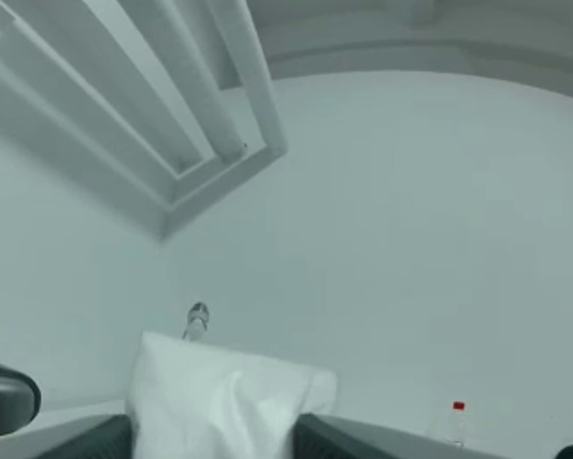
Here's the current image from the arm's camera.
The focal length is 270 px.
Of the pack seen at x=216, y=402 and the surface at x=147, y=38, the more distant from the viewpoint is the surface at x=147, y=38.
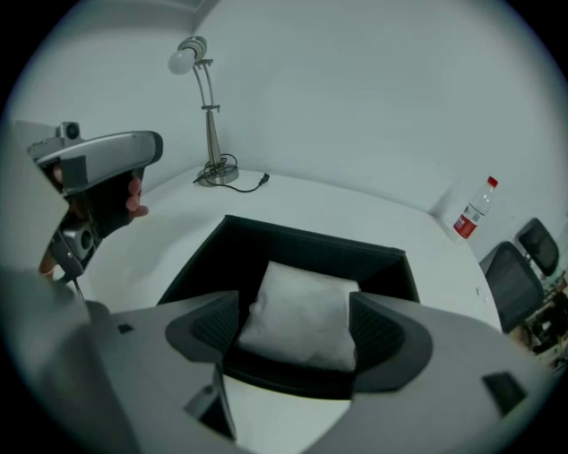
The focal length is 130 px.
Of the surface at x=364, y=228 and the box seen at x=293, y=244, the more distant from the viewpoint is the surface at x=364, y=228.
